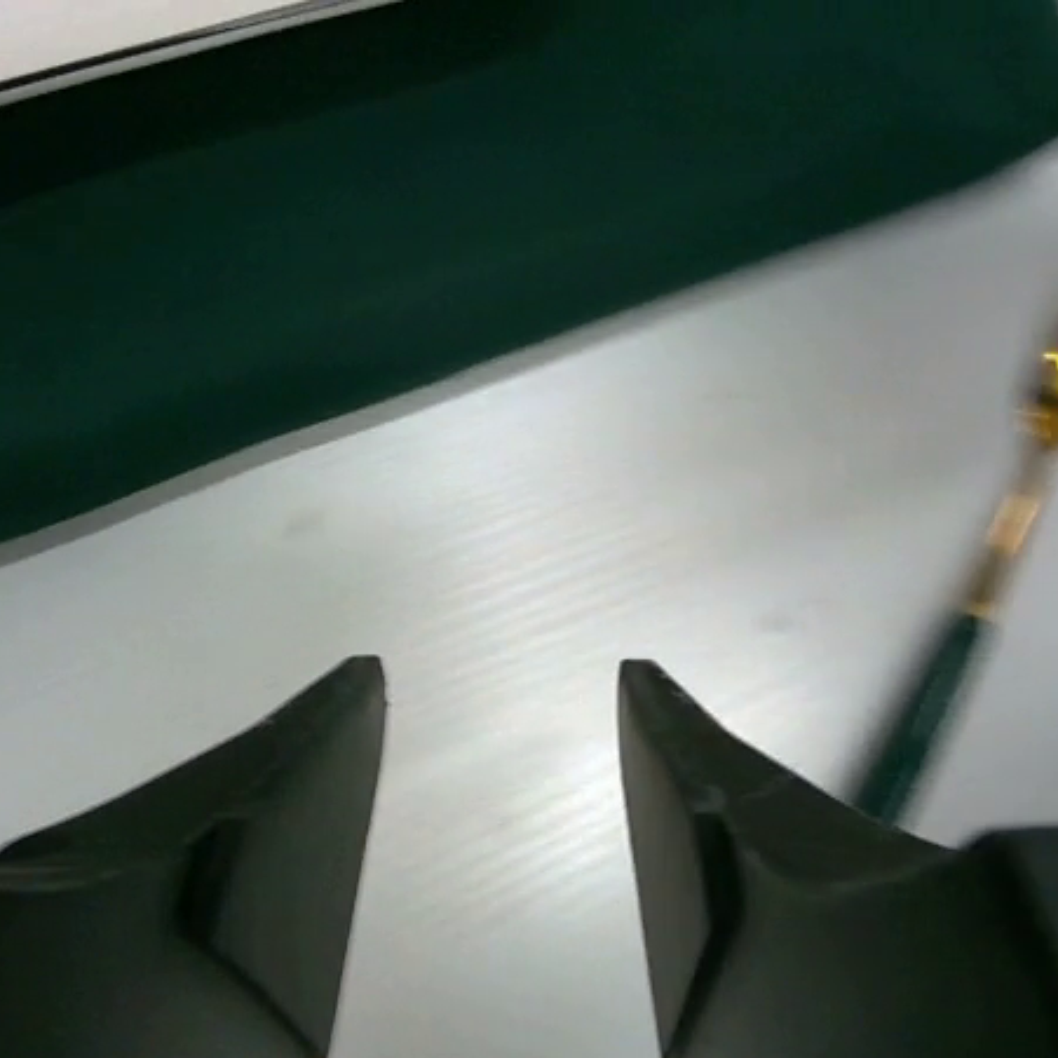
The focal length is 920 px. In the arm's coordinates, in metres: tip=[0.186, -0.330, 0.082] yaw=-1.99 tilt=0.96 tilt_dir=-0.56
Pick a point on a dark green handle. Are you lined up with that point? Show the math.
Dark green handle: pixel (906, 744)
Going straight down, the gripper lands at: (468, 660)
Error right in the picture ≈ 0.112 m
Error up in the picture ≈ -0.023 m
Picture right, in the arm's axes = (cos(yaw), sin(yaw)) = (cos(-1.99), sin(-1.99)) = (-0.407, -0.913)
Picture up, in the arm's axes = (-sin(yaw), cos(yaw)) = (0.913, -0.407)
Move = error right × picture right + error up × picture up = 0.112 × (-0.407, -0.913) + (-0.023) × (0.913, -0.407) = (-0.067, -0.093) m
New position = tip + move = (0.186, -0.330) + (-0.067, -0.093) = (0.119, -0.423) m
Length of the move = √((-0.067)² + (-0.093)²) = 0.115 m
Lined up (within 0.02 m)? 0.115 ≥ 0.02, so no
